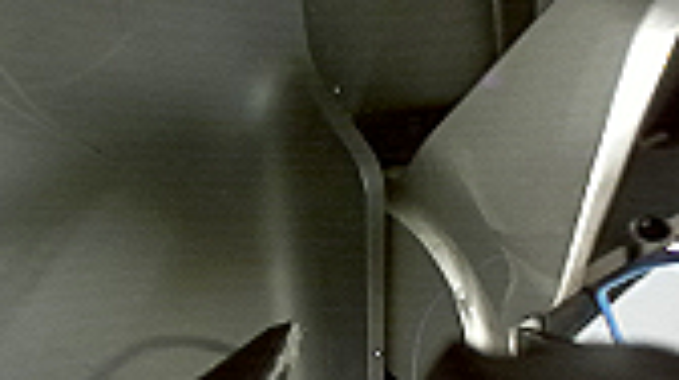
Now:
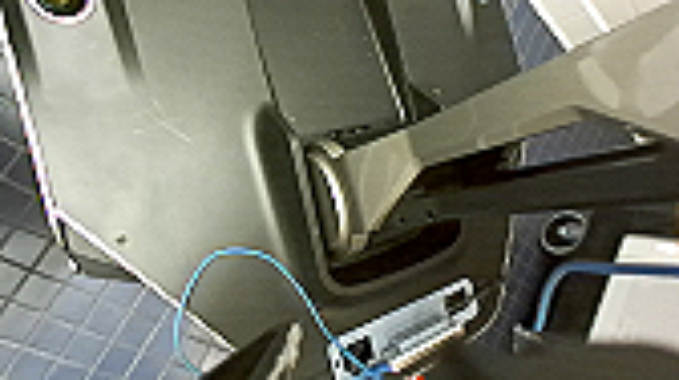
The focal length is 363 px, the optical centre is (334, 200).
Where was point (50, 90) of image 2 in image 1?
out of view
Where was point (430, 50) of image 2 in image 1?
out of view
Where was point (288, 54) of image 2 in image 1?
out of view
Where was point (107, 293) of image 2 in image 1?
out of view
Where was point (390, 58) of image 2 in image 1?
out of view
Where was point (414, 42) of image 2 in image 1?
out of view
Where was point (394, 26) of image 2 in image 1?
out of view
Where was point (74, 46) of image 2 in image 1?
out of view
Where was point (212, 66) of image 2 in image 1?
out of view
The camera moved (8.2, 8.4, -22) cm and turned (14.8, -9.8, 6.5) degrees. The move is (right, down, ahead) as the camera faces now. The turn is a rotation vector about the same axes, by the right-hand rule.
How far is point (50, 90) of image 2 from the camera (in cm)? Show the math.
Same point in image 1: out of view, so can't triangulate
Depth by eye ~ 31.9 cm
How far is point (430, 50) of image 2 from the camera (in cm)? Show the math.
Same point in image 1: out of view, so can't triangulate
Depth by eye ~ 50.0 cm
